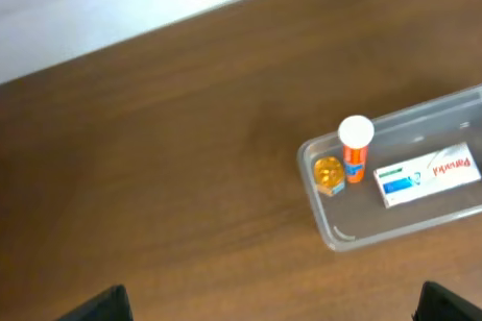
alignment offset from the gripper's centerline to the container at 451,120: 228 millimetres right and 49 millimetres down
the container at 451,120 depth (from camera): 442 millimetres
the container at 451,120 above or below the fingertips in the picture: above
